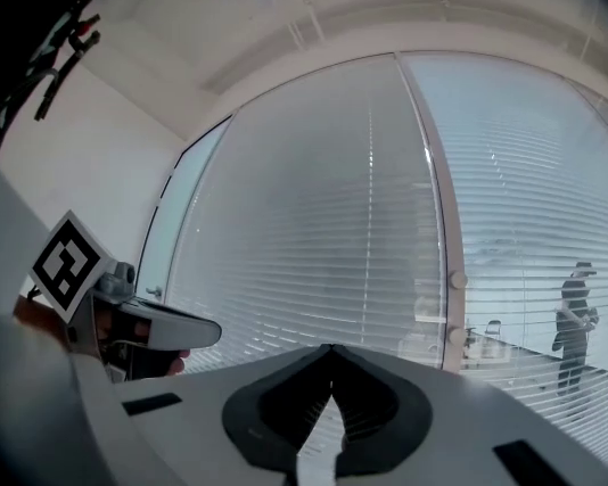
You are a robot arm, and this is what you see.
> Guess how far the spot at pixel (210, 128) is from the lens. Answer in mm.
1244
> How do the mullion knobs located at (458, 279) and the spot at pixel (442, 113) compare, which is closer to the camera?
mullion knobs located at (458, 279)
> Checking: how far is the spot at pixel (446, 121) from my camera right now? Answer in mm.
333
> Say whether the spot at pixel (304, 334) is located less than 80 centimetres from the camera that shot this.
Yep.
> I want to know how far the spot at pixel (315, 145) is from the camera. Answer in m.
0.524
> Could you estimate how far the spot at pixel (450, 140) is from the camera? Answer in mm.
313
